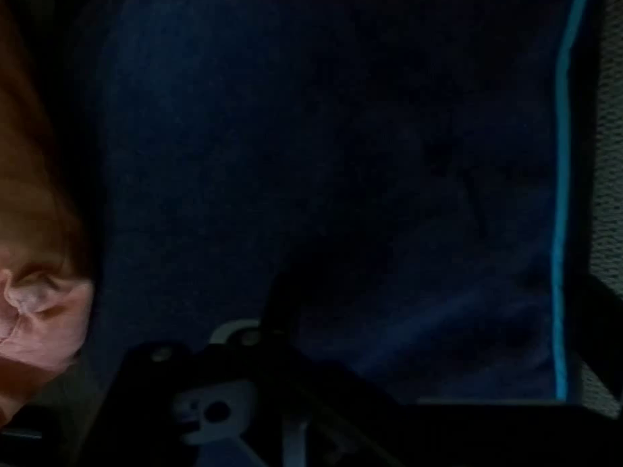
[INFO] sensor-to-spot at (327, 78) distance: 6.1 inches
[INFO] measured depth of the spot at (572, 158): 5.7 inches
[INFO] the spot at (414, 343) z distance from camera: 6.6 inches
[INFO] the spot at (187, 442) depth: 4.4 inches
